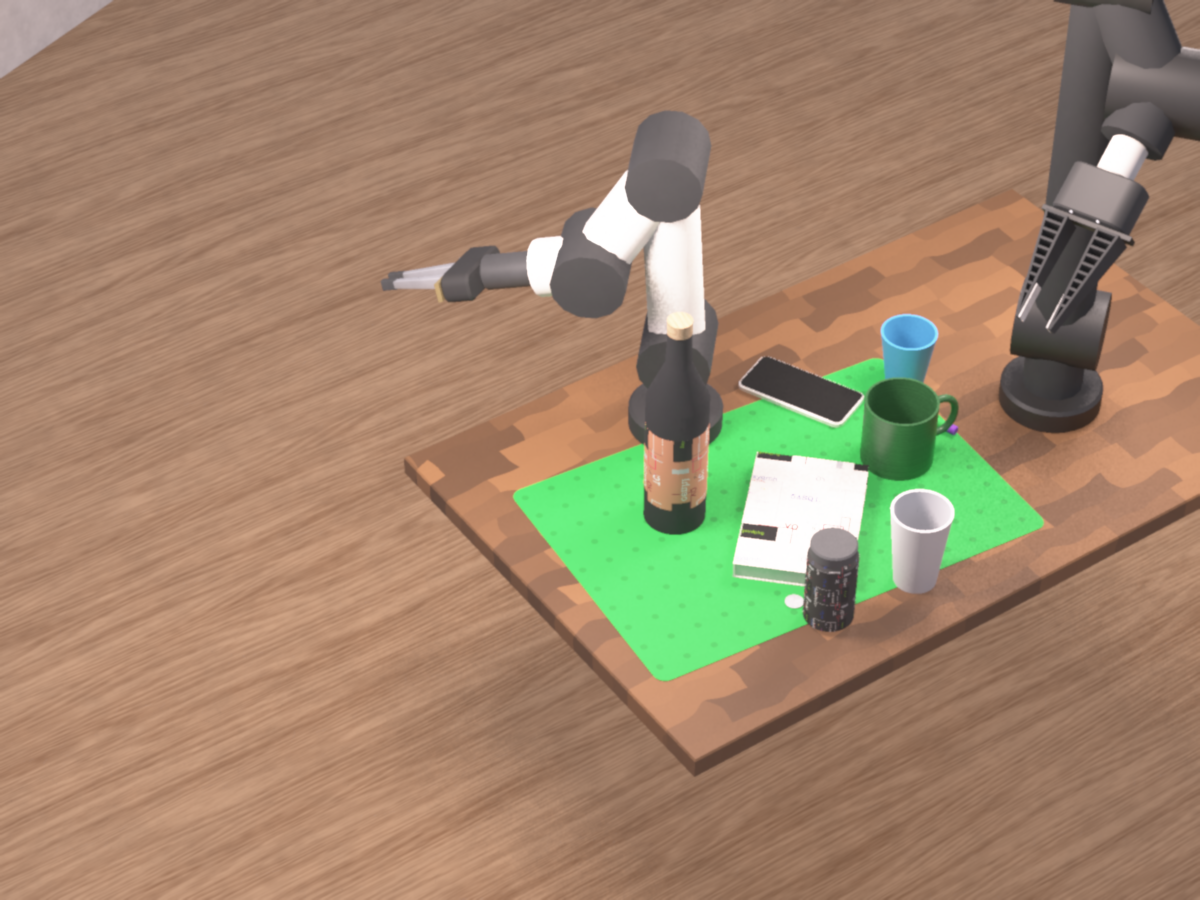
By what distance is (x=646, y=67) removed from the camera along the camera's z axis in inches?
205.48

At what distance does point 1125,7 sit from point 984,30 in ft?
8.028

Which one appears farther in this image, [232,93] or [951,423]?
[232,93]

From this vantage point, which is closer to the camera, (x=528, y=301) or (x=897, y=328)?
(x=897, y=328)

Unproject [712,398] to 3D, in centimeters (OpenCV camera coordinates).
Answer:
(14.1, -6.5, 335.7)

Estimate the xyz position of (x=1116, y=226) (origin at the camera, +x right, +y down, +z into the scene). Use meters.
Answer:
(0.563, -0.244, 2.920)

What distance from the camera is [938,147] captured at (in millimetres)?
5021

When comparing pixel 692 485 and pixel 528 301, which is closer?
pixel 692 485

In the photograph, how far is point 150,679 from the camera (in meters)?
3.989

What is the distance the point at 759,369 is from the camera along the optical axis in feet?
11.290

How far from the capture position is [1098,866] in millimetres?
3728

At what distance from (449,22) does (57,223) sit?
3.132 feet

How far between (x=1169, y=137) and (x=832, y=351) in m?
0.664

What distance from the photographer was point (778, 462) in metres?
3.286

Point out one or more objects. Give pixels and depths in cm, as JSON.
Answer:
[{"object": "jar", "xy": [831, 579], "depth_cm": 303.5}, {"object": "bottle", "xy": [676, 437], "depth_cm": 311.7}]

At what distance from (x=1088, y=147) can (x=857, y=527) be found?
20.59 inches

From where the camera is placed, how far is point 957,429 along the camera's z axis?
335.7 centimetres

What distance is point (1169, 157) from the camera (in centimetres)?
499.9
